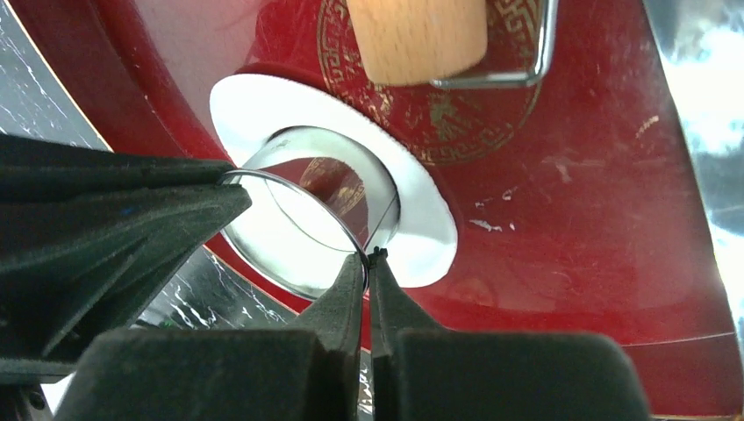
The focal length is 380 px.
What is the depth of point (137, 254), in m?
0.12
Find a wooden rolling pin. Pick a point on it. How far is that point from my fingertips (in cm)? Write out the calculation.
Where the fingertips would meet: pixel (352, 259), depth: about 14.9 cm
Wooden rolling pin: pixel (422, 37), depth: about 7.8 cm
Ahead = object depth - fingertip depth = 7.8 - 14.9 = -7.1 cm
Right of the fingertips: about 1.8 cm
Down from the fingertips: about -5.4 cm
Straight-line distance = sqrt(ahead^2 + right^2 + down^2) = sqrt((-7.1)^2 + 1.8^2 + (-5.4)^2) = 9.1 cm
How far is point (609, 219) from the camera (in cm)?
12.1
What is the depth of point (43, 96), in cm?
22.4
